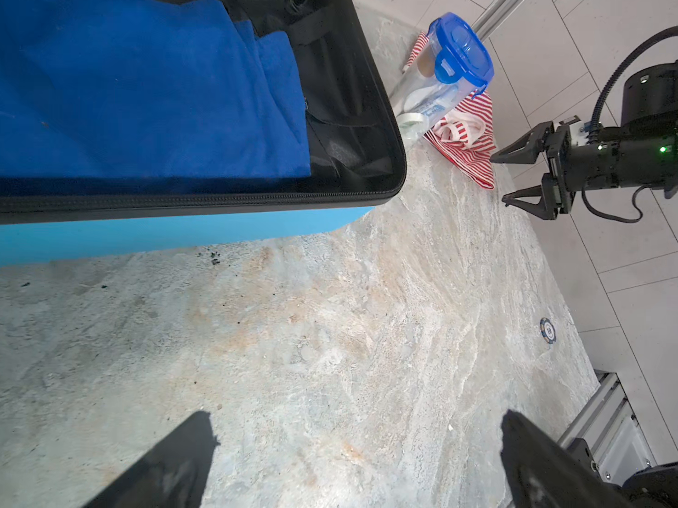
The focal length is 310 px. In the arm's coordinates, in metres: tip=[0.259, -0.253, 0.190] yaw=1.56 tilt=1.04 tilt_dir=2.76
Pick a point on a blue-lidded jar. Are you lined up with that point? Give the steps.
Blue-lidded jar: at (450, 73)
Where the gripper would land if it went straight down: (228, 415)
Gap right in the picture ≈ 0.144 m
Gap up in the picture ≈ 0.304 m
Picture right, in the arm's axes = (cos(yaw), sin(yaw)) = (cos(1.56), sin(1.56)) = (0.011, 1.000)
Picture up, in the arm's axes = (-sin(yaw), cos(yaw)) = (-1.000, 0.011)
Move = gap right × picture right + gap up × picture up = 0.144 × (0.011, 1.000) + 0.304 × (-1.000, 0.011) = (-0.302, 0.147) m
Target = tip + move = (0.259, -0.253) + (-0.302, 0.147) = (-0.043, -0.106) m
Length of the move = √((-0.302)² + 0.147²) = 0.336 m
Lined up (within 0.02 m)? 0.336 ≥ 0.02, so no
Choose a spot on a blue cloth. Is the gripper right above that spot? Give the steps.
Blue cloth: at (88, 80)
Where the gripper would land if it went straight down: (228, 415)
Gap right in the picture ≈ -0.130 m
Gap up in the picture ≈ 0.179 m
Picture right, in the arm's axes = (cos(yaw), sin(yaw)) = (cos(1.56), sin(1.56)) = (0.011, 1.000)
Picture up, in the arm's axes = (-sin(yaw), cos(yaw)) = (-1.000, 0.011)
Move = gap right × picture right + gap up × picture up = -0.130 × (0.011, 1.000) + 0.179 × (-1.000, 0.011) = (-0.180, -0.128) m
Target = tip + move = (0.259, -0.253) + (-0.180, -0.128) = (0.079, -0.381) m
Length of the move = √((-0.180)² + (-0.128)²) = 0.221 m
Lined up (within 0.02 m)? 0.221 ≥ 0.02, so no
